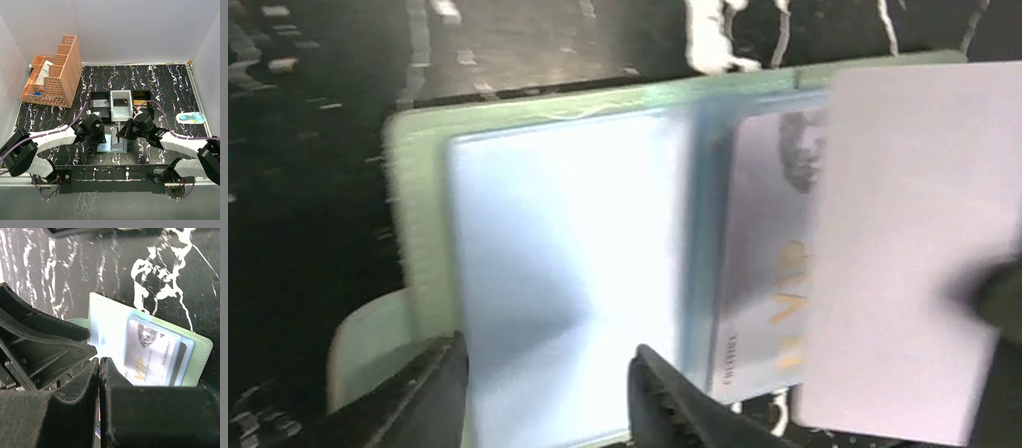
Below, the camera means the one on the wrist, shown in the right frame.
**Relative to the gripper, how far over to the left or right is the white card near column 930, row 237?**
7.4 centimetres right

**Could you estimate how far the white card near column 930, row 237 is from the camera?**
12.0 centimetres

